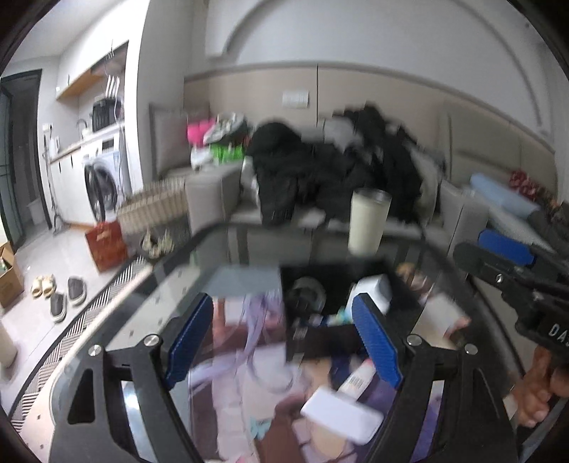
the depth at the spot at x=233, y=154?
45.6 in
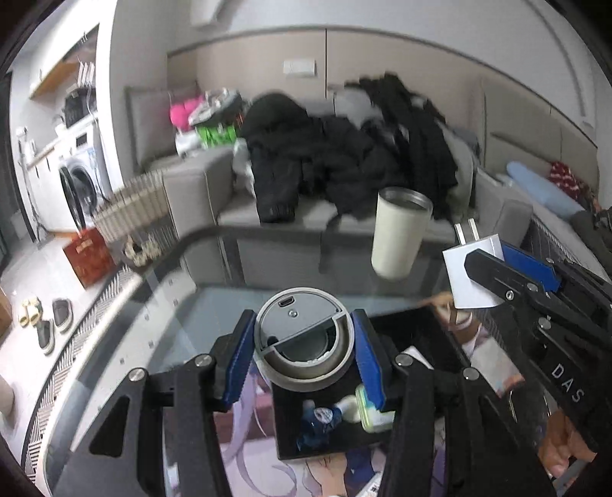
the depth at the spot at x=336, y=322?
4.4 in
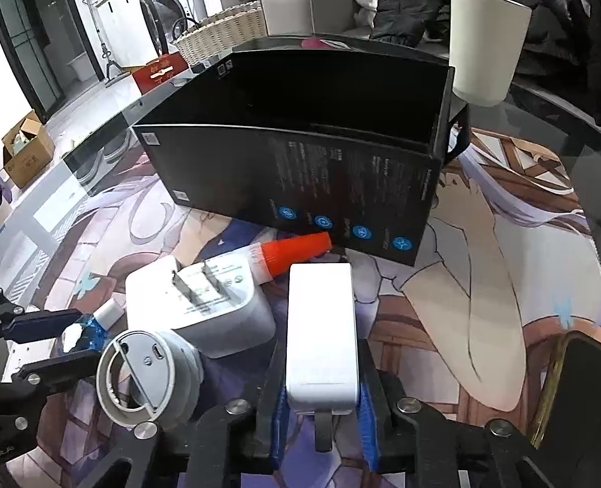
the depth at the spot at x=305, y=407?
3.6 in
